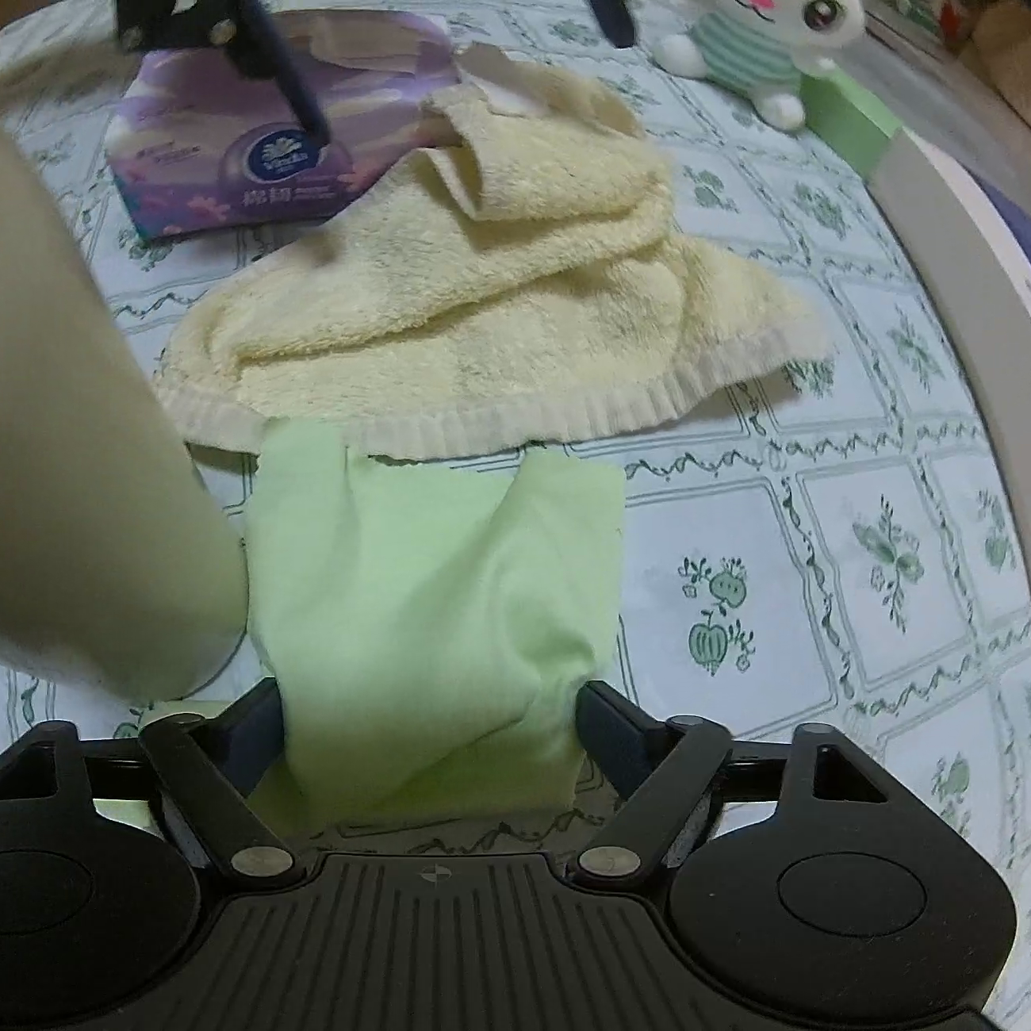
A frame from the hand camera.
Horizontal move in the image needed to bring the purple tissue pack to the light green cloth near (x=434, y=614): right.
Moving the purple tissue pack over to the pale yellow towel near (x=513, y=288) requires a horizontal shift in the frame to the right.
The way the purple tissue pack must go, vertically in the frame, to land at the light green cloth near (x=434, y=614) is down.
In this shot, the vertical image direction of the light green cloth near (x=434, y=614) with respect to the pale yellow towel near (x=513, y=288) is down.
